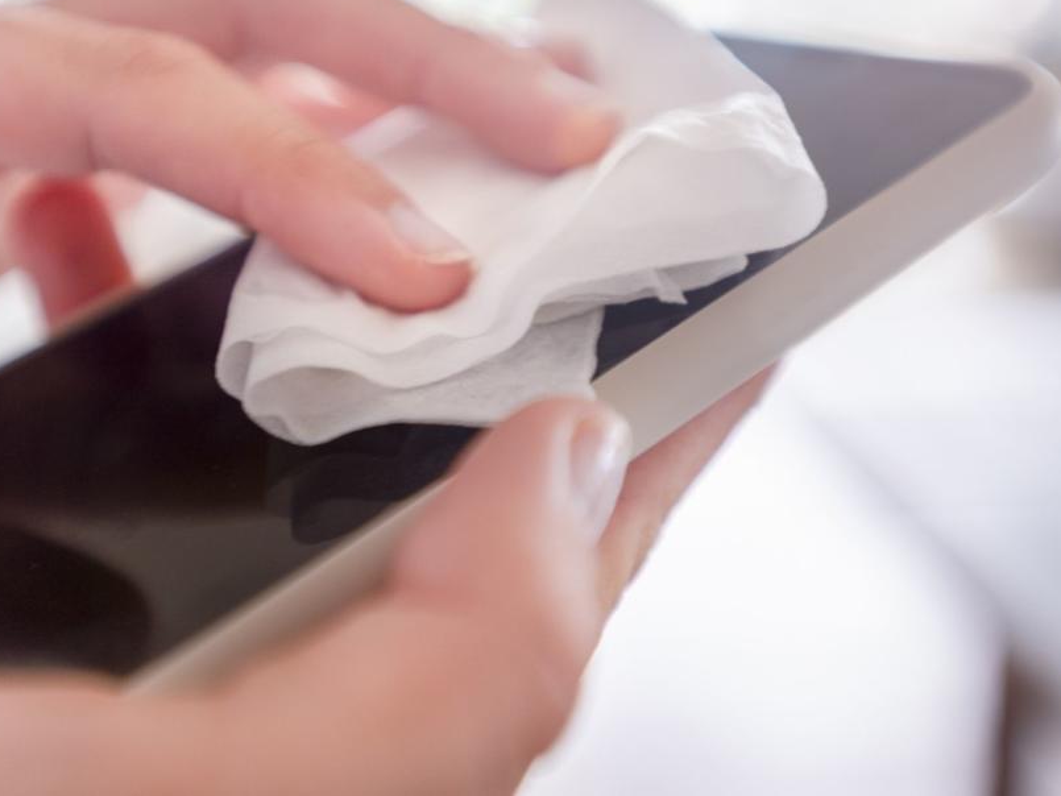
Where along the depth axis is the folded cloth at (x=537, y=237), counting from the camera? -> 0.198 m
